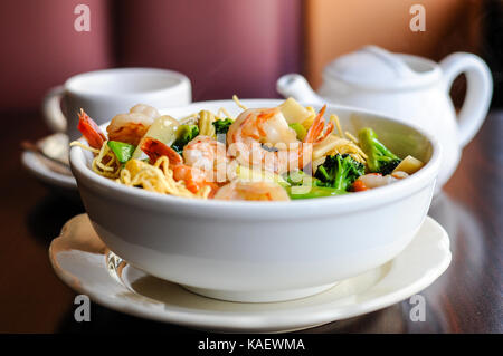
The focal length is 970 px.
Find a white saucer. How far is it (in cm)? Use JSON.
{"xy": [227, 315], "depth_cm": 44.2}
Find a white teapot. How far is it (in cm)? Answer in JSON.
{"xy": [407, 93], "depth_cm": 66.1}
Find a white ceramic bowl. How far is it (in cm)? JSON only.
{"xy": [265, 227], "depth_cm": 43.8}
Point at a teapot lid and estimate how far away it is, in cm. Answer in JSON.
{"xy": [381, 69], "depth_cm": 67.1}
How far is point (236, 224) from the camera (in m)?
0.44
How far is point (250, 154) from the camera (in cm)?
50.2
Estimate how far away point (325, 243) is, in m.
0.45
